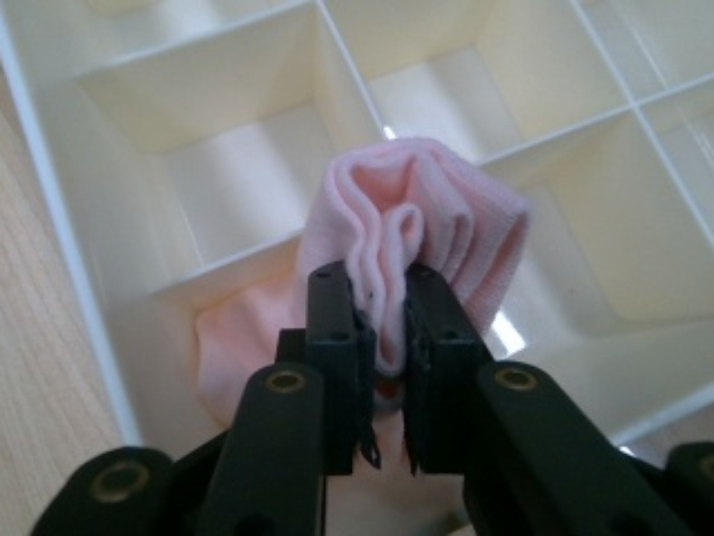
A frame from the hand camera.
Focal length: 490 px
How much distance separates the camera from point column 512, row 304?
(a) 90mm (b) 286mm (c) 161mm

c

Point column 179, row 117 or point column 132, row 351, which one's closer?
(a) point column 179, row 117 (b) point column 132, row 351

b

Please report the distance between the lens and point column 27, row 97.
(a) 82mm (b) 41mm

a

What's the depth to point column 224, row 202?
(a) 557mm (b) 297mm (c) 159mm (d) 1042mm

c

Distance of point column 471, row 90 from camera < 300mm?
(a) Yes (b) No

a

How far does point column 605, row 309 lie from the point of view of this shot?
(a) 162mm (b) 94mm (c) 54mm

a

